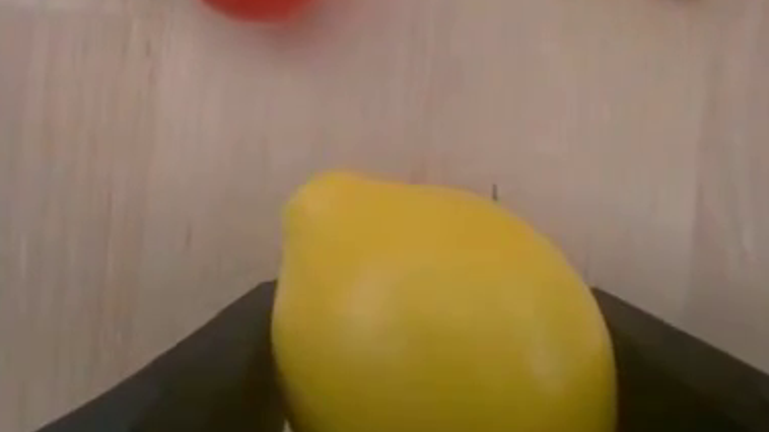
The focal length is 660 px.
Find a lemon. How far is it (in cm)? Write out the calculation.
Position in the image: (441, 339)
Edges: (275, 353), (614, 390)
Span in the image = sqrt((614 - 275)^2 + (390 - 353)^2) = 341 px
Real span ≈ 4.1 cm
Depth = focal length * real span / span in the image = 660 * 4.1 / 341 = 7.9 cm
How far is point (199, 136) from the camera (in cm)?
11.6
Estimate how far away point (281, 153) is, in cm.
11.6
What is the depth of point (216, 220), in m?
0.116
